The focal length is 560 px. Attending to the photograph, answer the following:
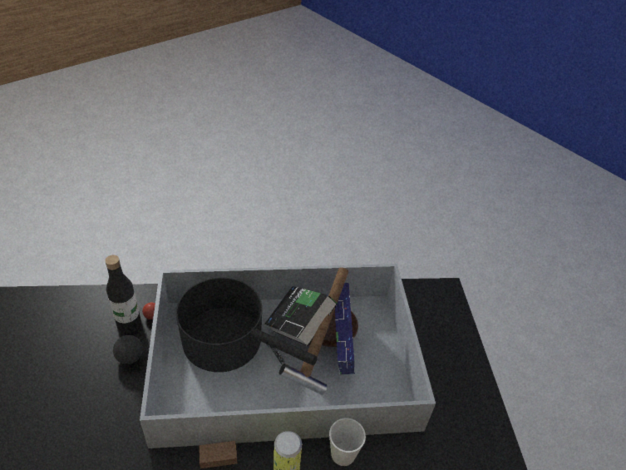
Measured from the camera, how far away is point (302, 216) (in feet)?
9.038

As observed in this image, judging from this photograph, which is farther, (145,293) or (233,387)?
(145,293)

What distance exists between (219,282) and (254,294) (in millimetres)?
97

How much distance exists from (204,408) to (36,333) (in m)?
0.474

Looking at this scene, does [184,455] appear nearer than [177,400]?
Yes

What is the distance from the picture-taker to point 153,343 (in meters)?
1.235

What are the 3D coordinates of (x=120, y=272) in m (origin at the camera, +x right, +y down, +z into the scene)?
(-0.437, 0.085, 1.277)

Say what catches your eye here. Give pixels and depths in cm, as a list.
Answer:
- book (300,314): 131.6 cm
- hammer (316,343): 126.4 cm
- pot (225,322): 142.8 cm
- box (218,454): 116.0 cm

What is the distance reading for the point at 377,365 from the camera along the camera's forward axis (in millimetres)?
1368

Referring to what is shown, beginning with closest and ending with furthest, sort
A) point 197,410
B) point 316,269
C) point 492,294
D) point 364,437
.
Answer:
point 364,437
point 197,410
point 316,269
point 492,294

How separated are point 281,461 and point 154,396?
1.088 feet

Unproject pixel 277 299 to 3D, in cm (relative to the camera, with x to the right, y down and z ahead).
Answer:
(-9.5, 17.0, 149.7)

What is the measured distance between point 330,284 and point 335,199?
142.7 centimetres

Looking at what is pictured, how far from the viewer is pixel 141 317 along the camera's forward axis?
4.699ft

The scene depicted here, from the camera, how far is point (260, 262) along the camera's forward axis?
2516 millimetres

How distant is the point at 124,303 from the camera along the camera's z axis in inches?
51.97

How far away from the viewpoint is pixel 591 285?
2538 millimetres

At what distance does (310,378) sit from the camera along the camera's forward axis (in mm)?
1238
